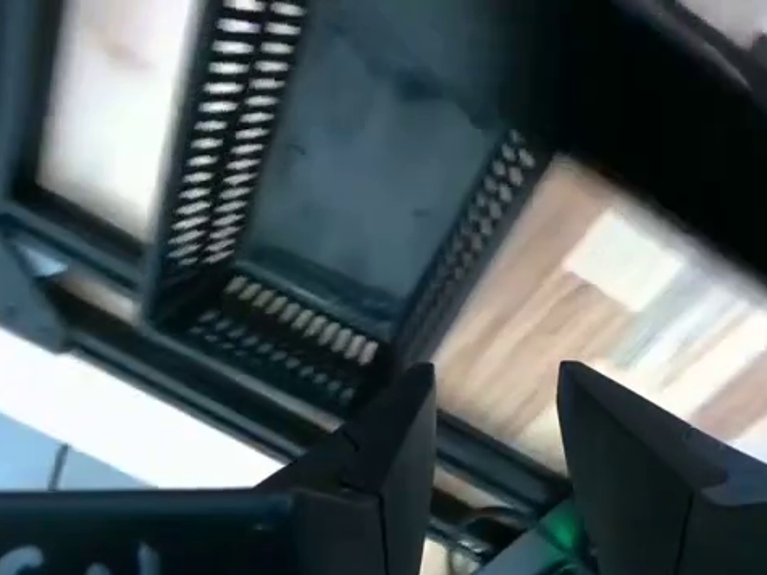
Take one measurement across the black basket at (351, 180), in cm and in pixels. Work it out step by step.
Real span ≈ 15.1 cm
Edges: (209, 356), (403, 45)
Apparent span = sqrt((403 - 209)^2 + (356 - 45)^2) = 367 px
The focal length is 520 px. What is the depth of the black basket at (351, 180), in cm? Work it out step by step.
Distance = focal length * real span / apparent span = 520 * 15.1 / 367 = 21.4 cm
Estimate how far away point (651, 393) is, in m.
0.261
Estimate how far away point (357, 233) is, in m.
0.238
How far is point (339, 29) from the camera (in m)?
0.196
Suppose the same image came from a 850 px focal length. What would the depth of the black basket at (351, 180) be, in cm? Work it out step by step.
Distance = focal length * real span / apparent span = 850 * 15.1 / 367 = 35.0 cm
